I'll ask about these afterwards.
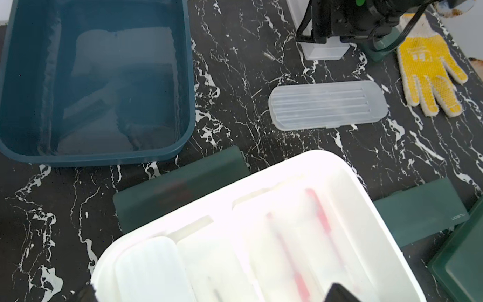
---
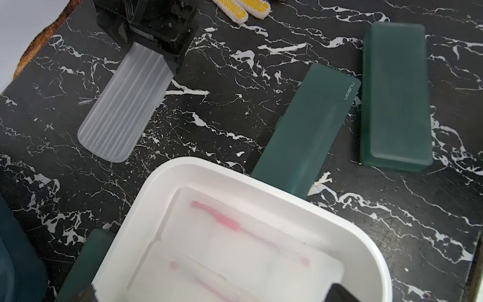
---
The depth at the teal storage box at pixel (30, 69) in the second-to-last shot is 32.1 centimetres.
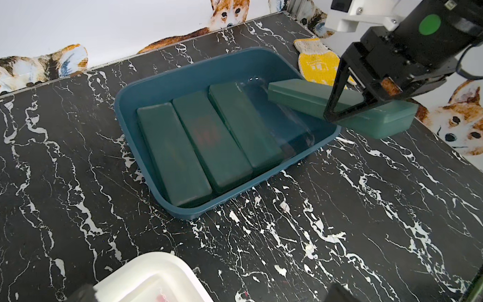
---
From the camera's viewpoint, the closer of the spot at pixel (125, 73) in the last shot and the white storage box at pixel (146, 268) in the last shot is the white storage box at pixel (146, 268) in the last shot.
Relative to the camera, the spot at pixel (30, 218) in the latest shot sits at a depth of 30.5 centimetres.
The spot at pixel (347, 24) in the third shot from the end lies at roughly 33.6 centimetres from the camera.
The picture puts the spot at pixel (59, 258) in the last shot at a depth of 28.9 centimetres.
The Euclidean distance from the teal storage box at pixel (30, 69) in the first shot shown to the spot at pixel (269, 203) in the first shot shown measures 40.3 centimetres.
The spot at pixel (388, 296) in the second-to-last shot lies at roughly 20.6 centimetres from the camera.
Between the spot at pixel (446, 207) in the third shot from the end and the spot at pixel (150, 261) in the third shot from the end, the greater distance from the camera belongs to the spot at pixel (446, 207) in the third shot from the end.
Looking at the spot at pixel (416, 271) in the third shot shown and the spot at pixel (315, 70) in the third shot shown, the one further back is the spot at pixel (315, 70) in the third shot shown.
